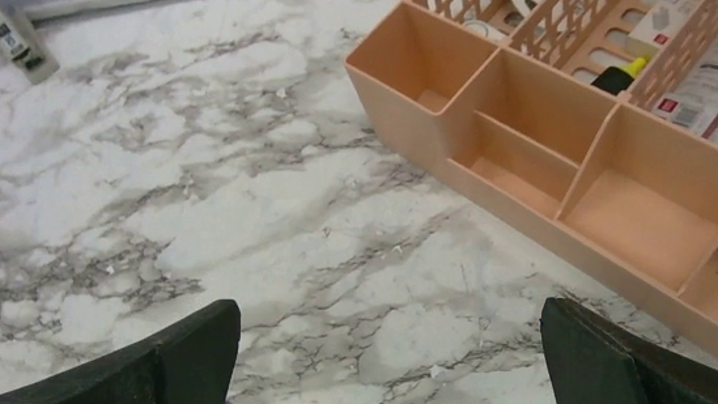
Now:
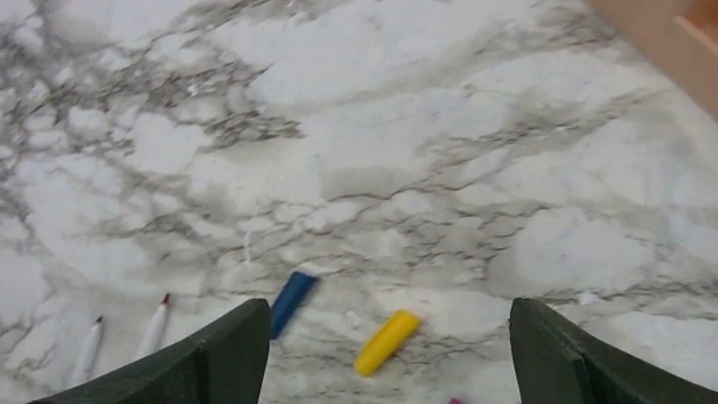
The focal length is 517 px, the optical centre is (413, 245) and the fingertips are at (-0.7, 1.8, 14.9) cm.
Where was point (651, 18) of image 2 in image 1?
[439, 161]
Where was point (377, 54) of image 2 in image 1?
[255, 217]
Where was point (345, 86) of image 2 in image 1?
[234, 245]
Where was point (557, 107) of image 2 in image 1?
[392, 232]
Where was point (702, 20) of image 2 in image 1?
[470, 157]
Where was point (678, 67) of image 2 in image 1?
[467, 189]
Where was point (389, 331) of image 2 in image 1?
out of view
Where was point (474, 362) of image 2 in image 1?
out of view
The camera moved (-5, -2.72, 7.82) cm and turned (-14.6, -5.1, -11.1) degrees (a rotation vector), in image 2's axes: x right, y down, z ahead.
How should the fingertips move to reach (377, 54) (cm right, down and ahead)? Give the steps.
Match in image 1: (255, 217)
Lens distortion: small
Without the rotation = (255, 217) rotated by (14.6, 5.1, 11.1) degrees = (318, 56)
Parallax in x = 318 − 377 = -59 px
Pixels from centre = 318 − 413 = -95 px
Depth = (focal length × move right − pixels from centre × move ahead) ÷ parallax = (517 × (-5) − (-95) × 7.82) ÷ (-59) = (-2585 − (-742.9)) ÷ (-59) = -1842.1 ÷ (-59) = 31.2 cm
Right of the camera = (x − centre x) × depth ÷ focal length = (377 − 413) × 31.2 ÷ 517 = -2.2 cm
Down from the camera = (y − centre y) × depth ÷ focal length = (54 − 245) × 31.2 ÷ 517 = -11.5 cm
From the fingertips = (right, down, depth) − fingertips = (-2.2, -11.5, 31.2) − (-0.7, 1.8, 14.9) = (-1.5, -13.3, 16.3) cm
Between the fingers? no
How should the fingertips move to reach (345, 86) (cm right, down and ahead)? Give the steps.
Match in image 1: (234, 245)
Lens distortion: small
Without the rotation = (234, 245) rotated by (14.6, 5.1, 11.1) degrees = (294, 82)
Parallax in x = 294 − 345 = -51 px
Pixels from centre = 294 − 413 = -119 px
Depth = (focal length × move right − pixels from centre × move ahead) ÷ parallax = (517 × (-5) − (-119) × 7.82) ÷ (-51) = (-2585 − (-930.58)) ÷ (-51) = -1654.42 ÷ (-51) = 32.4 cm
Right of the camera = (x − centre x) × depth ÷ focal length = (345 − 413) × 32.4 ÷ 517 = -4.3 cm
Down from the camera = (y − centre y) × depth ÷ focal length = (86 − 245) × 32.4 ÷ 517 = -10.0 cm
From the fingertips = (right, down, depth) − fingertips = (-4.3, -10.0, 32.4) − (-0.7, 1.8, 14.9) = (-3.6, -11.8, 17.5) cm
Between the fingers? no
